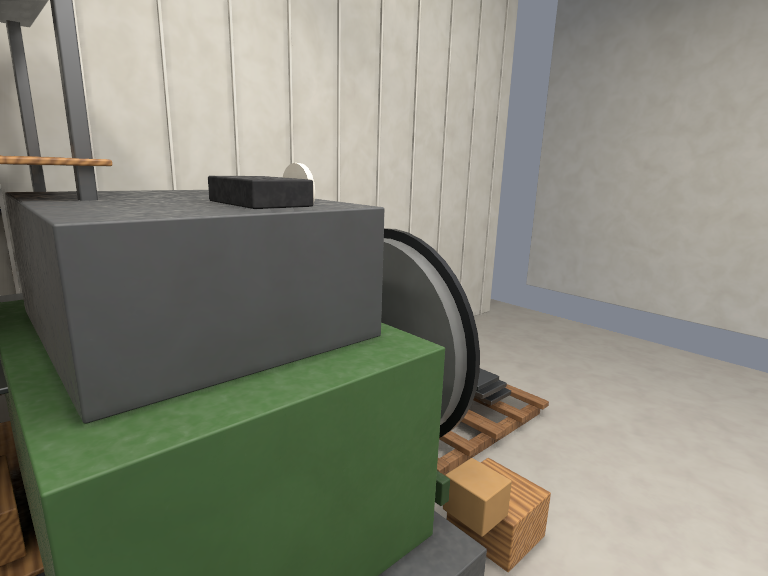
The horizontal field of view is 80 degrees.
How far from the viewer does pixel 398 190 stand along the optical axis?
590.6 centimetres

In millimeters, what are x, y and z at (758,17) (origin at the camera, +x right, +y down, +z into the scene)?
(5311, -3836, 6523)

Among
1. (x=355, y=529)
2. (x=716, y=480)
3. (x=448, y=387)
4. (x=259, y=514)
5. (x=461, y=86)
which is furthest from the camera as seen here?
(x=461, y=86)

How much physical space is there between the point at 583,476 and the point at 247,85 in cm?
452.8

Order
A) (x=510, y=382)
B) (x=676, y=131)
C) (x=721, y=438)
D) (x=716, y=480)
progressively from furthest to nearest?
(x=676, y=131)
(x=510, y=382)
(x=721, y=438)
(x=716, y=480)

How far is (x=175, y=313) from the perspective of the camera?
1608 mm

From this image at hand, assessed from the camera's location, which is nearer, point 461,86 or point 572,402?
point 572,402

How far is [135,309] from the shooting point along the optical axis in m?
1.517

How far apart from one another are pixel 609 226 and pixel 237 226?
8273 millimetres

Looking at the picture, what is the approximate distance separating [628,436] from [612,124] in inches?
236.80

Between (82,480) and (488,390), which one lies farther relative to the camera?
(488,390)

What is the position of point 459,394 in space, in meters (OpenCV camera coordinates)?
(0.429, 0.605, 2.614)

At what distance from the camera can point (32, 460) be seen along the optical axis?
1310 millimetres

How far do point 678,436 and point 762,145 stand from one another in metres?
5.014

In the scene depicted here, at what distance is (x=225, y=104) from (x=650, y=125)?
6962 millimetres

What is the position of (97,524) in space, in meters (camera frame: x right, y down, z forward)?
(-0.800, 0.661, 1.285)

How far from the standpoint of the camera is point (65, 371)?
1.618m

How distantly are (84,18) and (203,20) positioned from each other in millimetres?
912

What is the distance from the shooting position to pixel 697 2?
22.980ft

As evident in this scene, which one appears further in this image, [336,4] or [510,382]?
[510,382]

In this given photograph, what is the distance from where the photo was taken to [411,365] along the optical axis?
2.076 metres

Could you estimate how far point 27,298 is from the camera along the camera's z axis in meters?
2.320

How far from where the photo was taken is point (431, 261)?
8.672 ft
